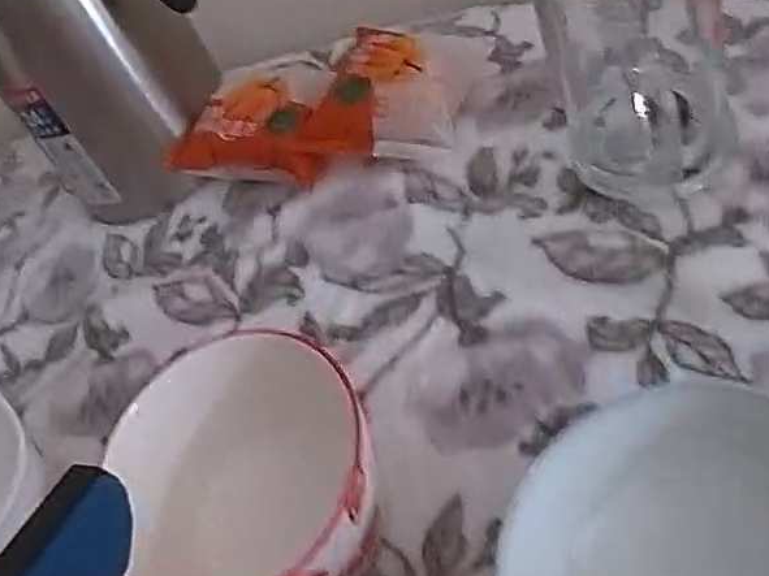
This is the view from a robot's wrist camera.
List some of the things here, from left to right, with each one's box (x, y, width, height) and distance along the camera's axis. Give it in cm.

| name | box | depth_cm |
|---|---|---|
| orange snack packet | [167, 66, 162, 120] | 44.4 |
| orange snack packet | [295, 26, 190, 133] | 41.8 |

